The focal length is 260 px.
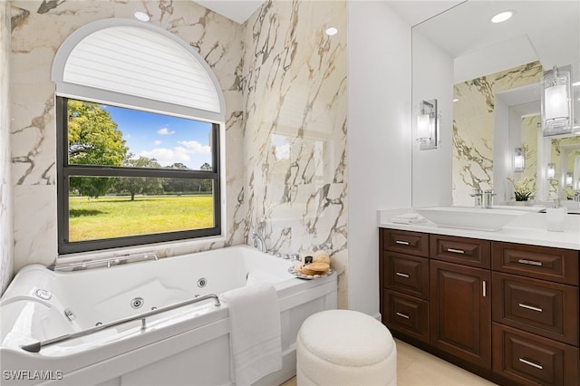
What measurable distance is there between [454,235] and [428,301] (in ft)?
1.75

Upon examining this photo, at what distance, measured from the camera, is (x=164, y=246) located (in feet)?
8.27

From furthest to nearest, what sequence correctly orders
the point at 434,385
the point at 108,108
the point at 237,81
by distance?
the point at 237,81, the point at 108,108, the point at 434,385

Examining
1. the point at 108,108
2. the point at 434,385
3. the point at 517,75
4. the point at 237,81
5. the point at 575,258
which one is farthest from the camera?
the point at 237,81

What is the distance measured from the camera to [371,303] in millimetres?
2131

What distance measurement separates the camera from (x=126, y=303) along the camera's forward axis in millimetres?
2150

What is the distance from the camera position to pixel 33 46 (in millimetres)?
1934

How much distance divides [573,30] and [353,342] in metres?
2.47

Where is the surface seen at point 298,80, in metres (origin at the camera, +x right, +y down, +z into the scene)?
(0.08, -1.00, 2.32)

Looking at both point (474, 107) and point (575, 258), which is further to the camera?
point (474, 107)

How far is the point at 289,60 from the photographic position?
2.41 meters

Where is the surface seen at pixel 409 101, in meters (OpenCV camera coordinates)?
(1.13, -0.87, 2.48)

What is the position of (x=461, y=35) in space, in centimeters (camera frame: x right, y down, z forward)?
(152, -139, 232)

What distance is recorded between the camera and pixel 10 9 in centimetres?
187

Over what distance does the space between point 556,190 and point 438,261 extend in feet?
3.26

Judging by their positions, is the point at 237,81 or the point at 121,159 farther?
the point at 237,81

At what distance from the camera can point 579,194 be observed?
178 centimetres

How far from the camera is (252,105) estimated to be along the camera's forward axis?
2902mm

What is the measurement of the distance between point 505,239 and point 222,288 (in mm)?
2321

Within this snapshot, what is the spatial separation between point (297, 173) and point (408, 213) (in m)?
1.06

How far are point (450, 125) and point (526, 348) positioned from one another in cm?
181

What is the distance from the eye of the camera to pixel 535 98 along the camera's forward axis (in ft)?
6.40
